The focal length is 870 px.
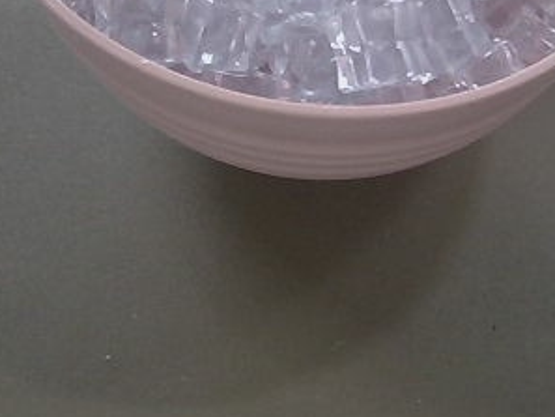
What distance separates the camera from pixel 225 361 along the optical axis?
283 millimetres

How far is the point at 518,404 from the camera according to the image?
0.279m

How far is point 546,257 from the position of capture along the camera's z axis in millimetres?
304

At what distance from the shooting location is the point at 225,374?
28.1cm

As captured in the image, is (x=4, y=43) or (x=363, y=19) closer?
(x=363, y=19)

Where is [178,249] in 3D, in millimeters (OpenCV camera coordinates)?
(-33, 14, 301)

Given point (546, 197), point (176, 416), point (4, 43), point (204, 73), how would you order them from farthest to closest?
point (4, 43), point (546, 197), point (176, 416), point (204, 73)

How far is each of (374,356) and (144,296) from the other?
3.07 inches

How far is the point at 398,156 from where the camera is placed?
244 millimetres

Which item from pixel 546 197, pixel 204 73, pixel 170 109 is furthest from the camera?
pixel 546 197

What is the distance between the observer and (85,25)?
223 millimetres

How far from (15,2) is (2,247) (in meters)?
0.105

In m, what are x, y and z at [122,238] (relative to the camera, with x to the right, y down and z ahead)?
(-0.052, 0.010, 0.303)

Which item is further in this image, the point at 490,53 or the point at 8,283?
the point at 8,283

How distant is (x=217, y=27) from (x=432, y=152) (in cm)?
7.2

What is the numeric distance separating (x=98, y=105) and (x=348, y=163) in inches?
4.80

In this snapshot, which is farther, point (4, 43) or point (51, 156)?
point (4, 43)

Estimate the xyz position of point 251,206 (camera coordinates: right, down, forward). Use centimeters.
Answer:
(-0.9, -0.1, 31.0)

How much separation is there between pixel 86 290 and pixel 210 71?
0.088m

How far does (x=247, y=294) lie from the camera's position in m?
0.295

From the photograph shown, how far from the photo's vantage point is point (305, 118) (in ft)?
0.702

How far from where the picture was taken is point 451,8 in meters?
0.265

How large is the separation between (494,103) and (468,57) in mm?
42
